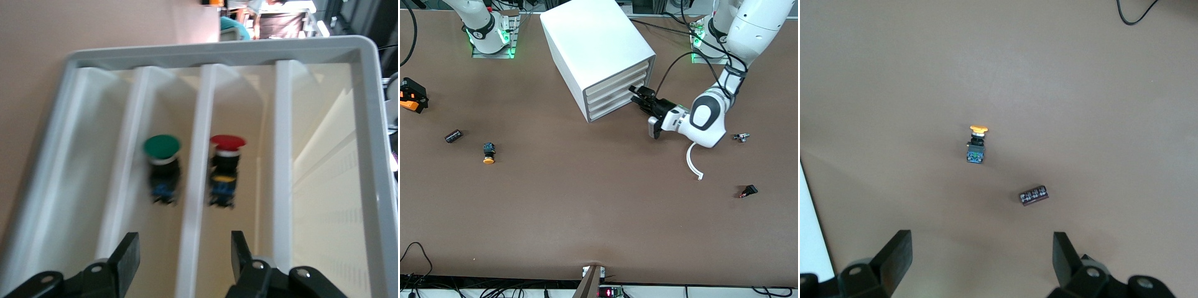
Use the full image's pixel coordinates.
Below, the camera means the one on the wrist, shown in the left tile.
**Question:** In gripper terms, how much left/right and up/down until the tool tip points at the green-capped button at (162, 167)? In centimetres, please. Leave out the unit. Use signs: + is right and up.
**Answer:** (-3.0, +3.7)

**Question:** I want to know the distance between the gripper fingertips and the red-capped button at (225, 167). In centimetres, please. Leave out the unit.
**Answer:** 11.1

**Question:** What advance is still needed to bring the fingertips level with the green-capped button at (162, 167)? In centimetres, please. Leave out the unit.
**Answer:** 9.2

